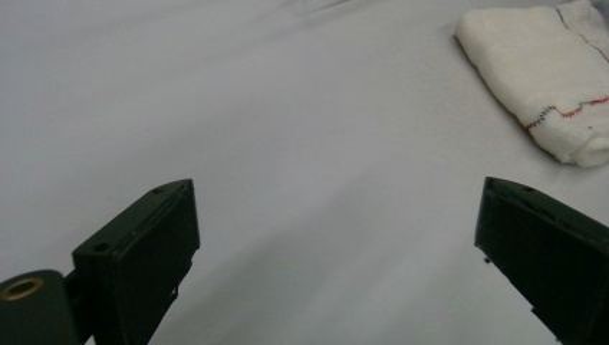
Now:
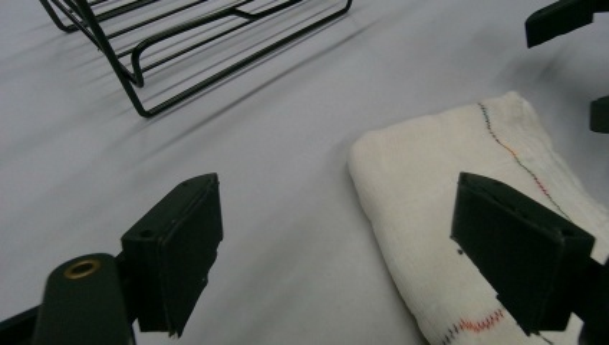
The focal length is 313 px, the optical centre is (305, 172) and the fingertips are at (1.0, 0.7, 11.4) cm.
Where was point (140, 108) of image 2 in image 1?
out of view
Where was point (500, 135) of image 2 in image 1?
[571, 27]
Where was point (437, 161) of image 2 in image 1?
[525, 32]
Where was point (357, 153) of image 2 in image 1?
[466, 17]
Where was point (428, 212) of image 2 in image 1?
[523, 54]
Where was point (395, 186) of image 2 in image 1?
[497, 38]
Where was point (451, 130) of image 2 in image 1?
[535, 17]
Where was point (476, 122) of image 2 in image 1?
[553, 16]
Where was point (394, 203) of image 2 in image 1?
[497, 45]
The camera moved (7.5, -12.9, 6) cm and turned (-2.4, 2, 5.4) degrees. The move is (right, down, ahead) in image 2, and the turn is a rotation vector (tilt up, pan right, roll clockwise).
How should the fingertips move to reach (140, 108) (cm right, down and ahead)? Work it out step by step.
In image 1: out of view, so can't triangulate
Depth ≈ 18.5 cm
Right of the camera = (x − centre x) × depth / focal length = (140 − 305) × 18.5 / 313 = -9.8 cm
Down from the camera = (y − centre y) × depth / focal length = (108 − 172) × 18.5 / 313 = -3.8 cm
Offset = (right, down, depth) − fingertips = (-9.8, -3.8, 18.5) − (1.0, 0.7, 11.4) = (-10.8, -4.5, 7.1) cm
Would the fingertips close on that exact spot? no
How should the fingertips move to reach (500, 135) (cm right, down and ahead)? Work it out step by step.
In image 1: (571, 27)
Lens distortion: small
Without the rotation = (571, 27) rotated by (2.4, -2, -5.4) degrees = (543, -9)
Disparity in y = -9 − 135 = -144 px
Pixels from centre = -9 − 172 = -181 px
Depth = (focal length × move down − pixels from centre × move ahead) / disparity = (313 × (-12.9) − (-181) × 6) / (-144) = (-4037.7 − (-1086)) / (-144) = -2951.7 / (-144) = 20.5 cm
Right of the camera = (x − centre x) × depth / focal length = (500 − 305) × 20.5 / 313 = 12.8 cm
Down from the camera = (y − centre y) × depth / focal length = (135 − 172) × 20.5 / 313 = -2.4 cm
Offset = (right, down, depth) − fingertips = (12.8, -2.4, 20.5) − (1.0, 0.7, 11.4) = (11.8, -3.1, 9.1) cm
Would the fingertips close on that exact spot? no
